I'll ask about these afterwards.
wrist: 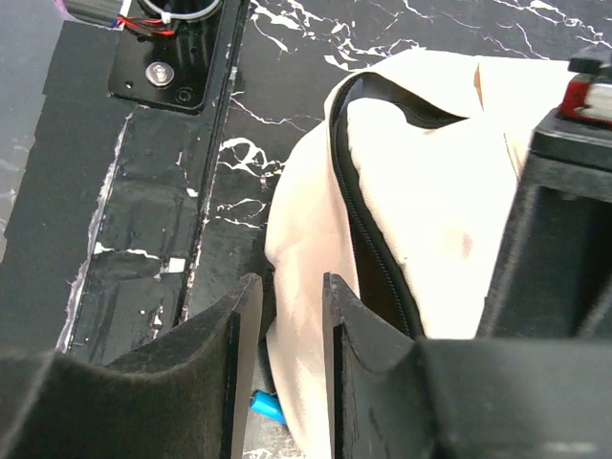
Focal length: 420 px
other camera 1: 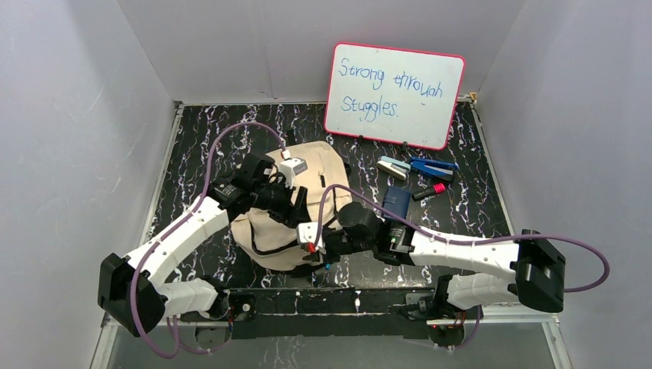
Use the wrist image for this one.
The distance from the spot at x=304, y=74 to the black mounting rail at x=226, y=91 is 67 millimeters.
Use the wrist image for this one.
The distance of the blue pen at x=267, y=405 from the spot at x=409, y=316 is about 138 millimeters.
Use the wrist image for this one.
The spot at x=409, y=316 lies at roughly 183 millimeters from the camera.
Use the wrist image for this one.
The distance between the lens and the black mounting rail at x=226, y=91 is 327 millimeters.
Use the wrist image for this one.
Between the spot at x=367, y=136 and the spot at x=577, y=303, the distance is 133 millimeters.
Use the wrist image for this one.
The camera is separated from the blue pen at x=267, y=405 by 272 millimeters.
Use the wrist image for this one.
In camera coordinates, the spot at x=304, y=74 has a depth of 344 millimeters.
